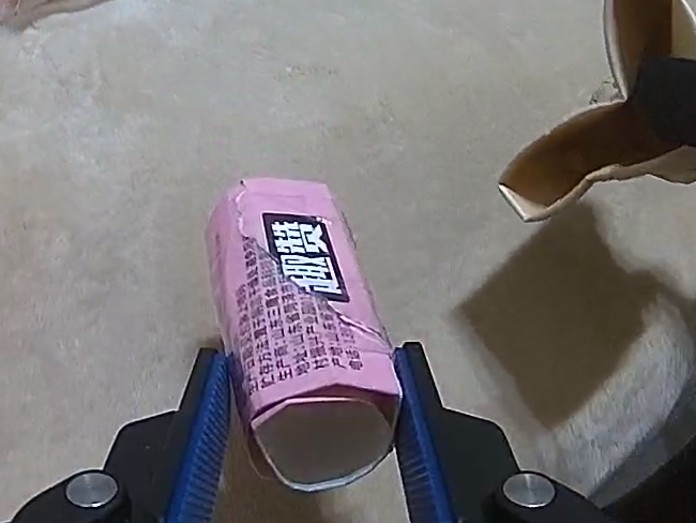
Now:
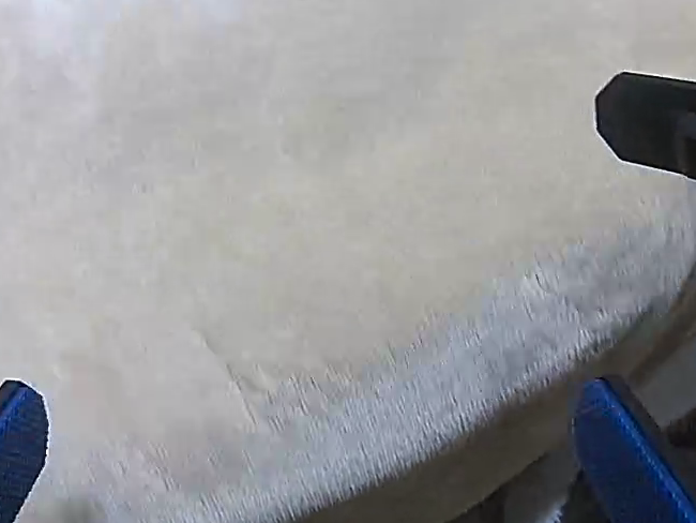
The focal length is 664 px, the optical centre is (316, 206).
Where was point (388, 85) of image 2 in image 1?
[435, 256]
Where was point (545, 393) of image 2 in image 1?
hidden
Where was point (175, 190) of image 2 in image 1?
hidden
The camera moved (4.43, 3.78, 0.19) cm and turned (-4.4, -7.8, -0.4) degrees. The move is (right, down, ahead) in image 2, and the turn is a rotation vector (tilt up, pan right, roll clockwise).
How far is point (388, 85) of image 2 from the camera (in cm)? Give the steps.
Same point in image 1: (435, 256)
Lens distortion: small
Corrected for the turn = (435, 256) rotated by (4.4, 7.8, 0.4) degrees = (531, 207)
Disparity in x = 531 - 388 = 143 px
Pixels from centre = 531 - 316 = 215 px
Depth = (focal length × move right - pixels from centre × move ahead) / disparity = (664 × 4.43 - 215 × 0.19) / 143 = (2941.52 - 40.85) / 143 = 2900.67 / 143 = 20.3 cm
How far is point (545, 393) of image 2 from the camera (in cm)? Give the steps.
Same point in image 1: hidden, so can't triangulate
Depth ≈ 20.1 cm
